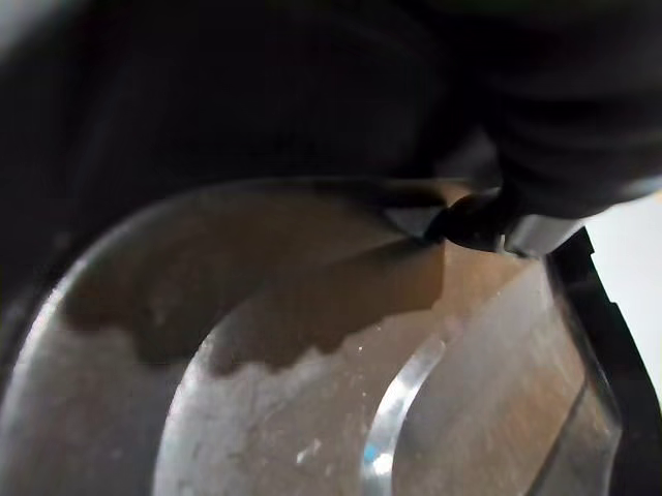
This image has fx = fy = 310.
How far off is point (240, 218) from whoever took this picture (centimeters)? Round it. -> Approx. 8 centimeters.
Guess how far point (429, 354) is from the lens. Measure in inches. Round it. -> Approx. 5 inches.
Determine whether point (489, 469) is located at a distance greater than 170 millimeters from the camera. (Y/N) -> N.
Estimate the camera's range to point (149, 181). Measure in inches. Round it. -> Approx. 3 inches.
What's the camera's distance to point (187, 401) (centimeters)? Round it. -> Approx. 8 centimeters.
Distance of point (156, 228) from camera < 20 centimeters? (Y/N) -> Y.
